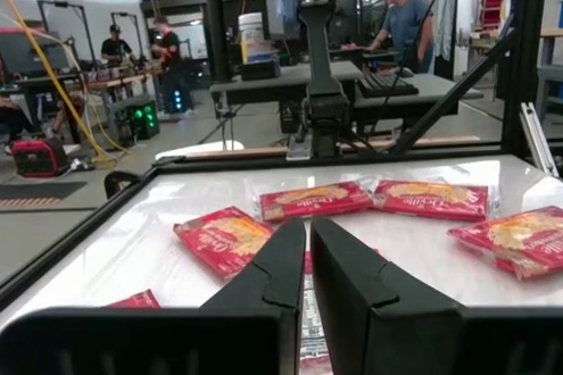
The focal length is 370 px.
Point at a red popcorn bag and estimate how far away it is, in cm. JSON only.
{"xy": [342, 198], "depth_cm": 56.4}
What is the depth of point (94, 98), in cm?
467.3
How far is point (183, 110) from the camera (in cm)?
544.3
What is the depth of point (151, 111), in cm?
499.8
